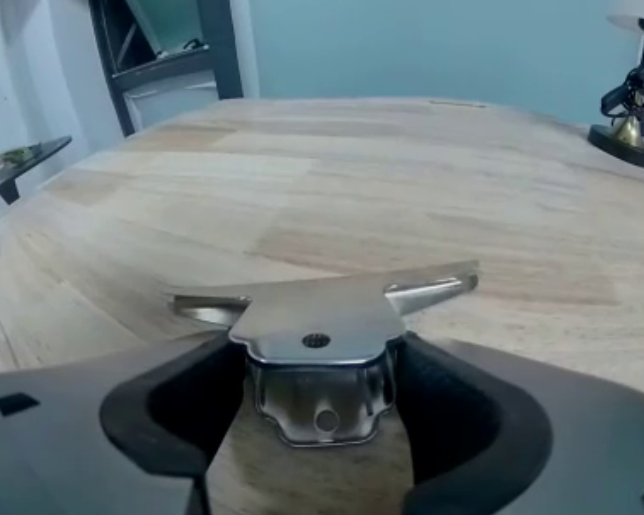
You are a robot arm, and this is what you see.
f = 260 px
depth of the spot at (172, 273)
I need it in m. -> It's roughly 0.155 m from the lens.
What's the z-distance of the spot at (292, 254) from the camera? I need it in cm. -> 16.3 cm.
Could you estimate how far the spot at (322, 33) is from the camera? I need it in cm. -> It's 70.2 cm away.
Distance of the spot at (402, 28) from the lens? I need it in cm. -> About 61.5 cm from the camera.
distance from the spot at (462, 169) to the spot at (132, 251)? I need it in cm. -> About 30.7 cm.
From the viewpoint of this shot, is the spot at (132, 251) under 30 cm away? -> yes
